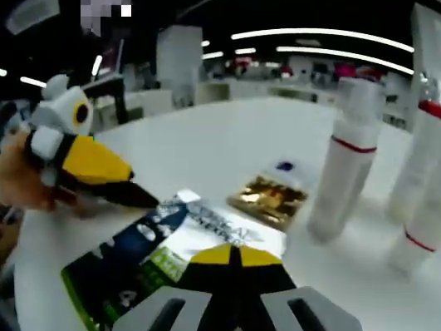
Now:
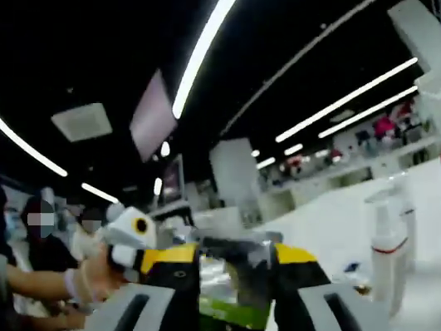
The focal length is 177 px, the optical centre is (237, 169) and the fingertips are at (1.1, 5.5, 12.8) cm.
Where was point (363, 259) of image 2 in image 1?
[302, 162]
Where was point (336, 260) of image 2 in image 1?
[268, 157]
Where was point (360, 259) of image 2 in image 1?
[298, 161]
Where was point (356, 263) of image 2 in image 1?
[292, 164]
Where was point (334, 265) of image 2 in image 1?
[265, 159]
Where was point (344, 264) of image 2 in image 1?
[276, 160]
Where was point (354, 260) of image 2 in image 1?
[290, 160]
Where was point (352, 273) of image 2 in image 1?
[285, 172]
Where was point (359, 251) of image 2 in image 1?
[298, 154]
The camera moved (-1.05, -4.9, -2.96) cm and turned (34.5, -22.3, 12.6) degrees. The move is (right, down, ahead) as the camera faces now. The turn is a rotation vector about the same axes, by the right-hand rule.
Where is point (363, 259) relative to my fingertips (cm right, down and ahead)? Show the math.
Same point in image 1: (302, 162)
Lens distortion: too large to triangulate
Depth by eye ≈ 19.7 cm
Right of the camera ≈ 19.6 cm
Down from the camera ≈ 14.2 cm
From the fingertips = (right, down, depth) − fingertips = (19.6, 14.2, 19.7) − (1.1, 5.5, 12.8) = (18.5, 8.7, 6.9) cm
Between the fingers? no
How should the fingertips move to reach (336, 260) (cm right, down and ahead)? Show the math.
Same point in image 1: (268, 157)
Lens distortion: too large to triangulate
Depth by eye ≈ 23.8 cm
Right of the camera ≈ 16.9 cm
Down from the camera ≈ 15.7 cm
From the fingertips = (right, down, depth) − fingertips = (16.9, 15.7, 23.8) − (1.1, 5.5, 12.8) = (15.8, 10.2, 11.0) cm
Between the fingers? no
